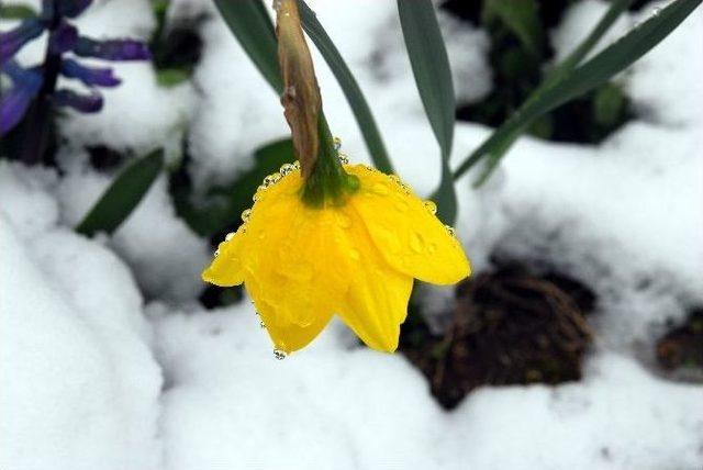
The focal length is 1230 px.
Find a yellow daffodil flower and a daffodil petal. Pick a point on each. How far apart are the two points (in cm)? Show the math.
Yellow daffodil flower: at (336, 257), depth ≈ 28.8 cm
Daffodil petal: at (372, 291), depth ≈ 29.1 cm
Gap across the image ≈ 1.2 cm
Depth gap = 29.1 − 28.8 = 0.3 cm
Total distance = √(gap across the image² + depth gap²) = √(1.2² + 0.3²) = 1.2 cm
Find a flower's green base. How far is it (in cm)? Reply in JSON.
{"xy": [327, 174], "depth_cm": 29.3}
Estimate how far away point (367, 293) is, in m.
0.291
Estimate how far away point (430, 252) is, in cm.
29.7
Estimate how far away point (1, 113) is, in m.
0.429
